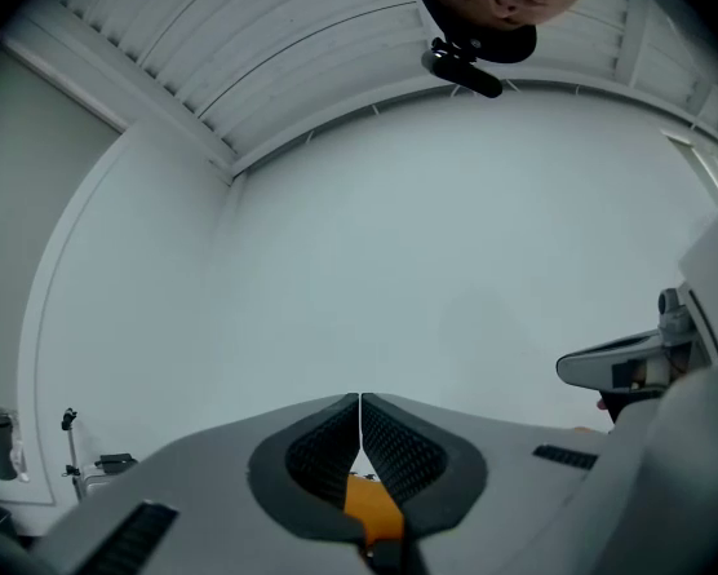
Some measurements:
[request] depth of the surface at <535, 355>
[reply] Somewhere near 0.462 meters.
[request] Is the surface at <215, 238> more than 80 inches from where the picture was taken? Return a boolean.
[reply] False
